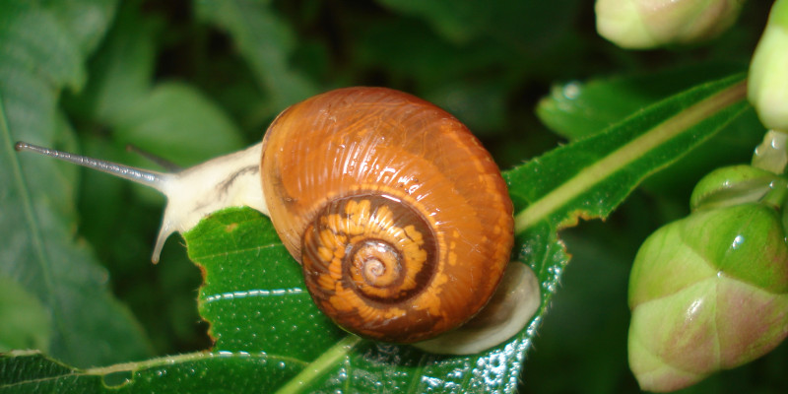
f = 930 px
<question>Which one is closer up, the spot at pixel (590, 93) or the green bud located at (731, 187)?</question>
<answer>the green bud located at (731, 187)</answer>
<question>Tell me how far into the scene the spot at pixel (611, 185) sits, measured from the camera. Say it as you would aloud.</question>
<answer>one hundred thirteen millimetres</answer>
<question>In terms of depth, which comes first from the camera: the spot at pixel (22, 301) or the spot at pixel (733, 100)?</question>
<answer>the spot at pixel (733, 100)</answer>
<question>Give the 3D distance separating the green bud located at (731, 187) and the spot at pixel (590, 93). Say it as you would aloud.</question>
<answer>forty-three millimetres</answer>
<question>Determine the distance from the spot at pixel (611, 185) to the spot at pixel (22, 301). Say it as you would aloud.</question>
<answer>eighty-four millimetres</answer>
